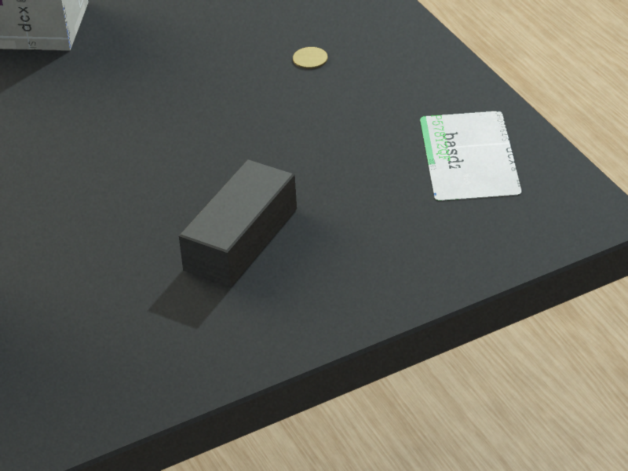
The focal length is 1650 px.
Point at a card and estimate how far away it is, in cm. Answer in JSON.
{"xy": [469, 156], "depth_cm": 105.5}
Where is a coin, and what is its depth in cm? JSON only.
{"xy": [310, 57], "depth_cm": 114.3}
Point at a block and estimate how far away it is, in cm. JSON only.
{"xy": [238, 223], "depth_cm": 97.1}
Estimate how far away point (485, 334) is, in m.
0.97
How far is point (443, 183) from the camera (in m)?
1.04
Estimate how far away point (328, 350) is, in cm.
93.1
